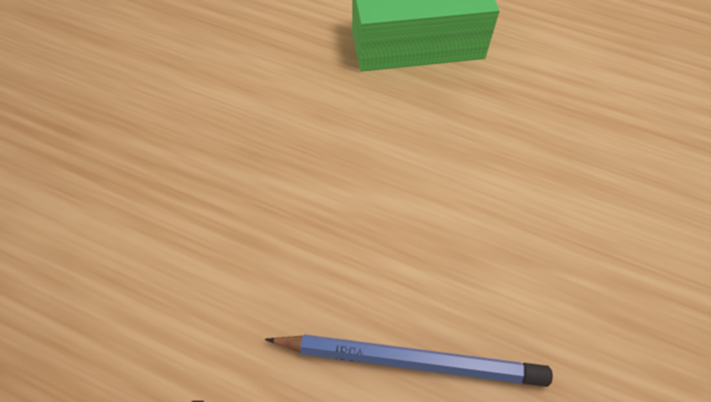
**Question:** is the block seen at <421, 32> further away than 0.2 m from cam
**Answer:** yes

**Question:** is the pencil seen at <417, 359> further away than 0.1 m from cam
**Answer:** yes

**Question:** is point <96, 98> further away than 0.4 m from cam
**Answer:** no

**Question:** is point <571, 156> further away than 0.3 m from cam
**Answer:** no

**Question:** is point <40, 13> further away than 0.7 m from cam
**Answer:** no

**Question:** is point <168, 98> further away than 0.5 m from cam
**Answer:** no

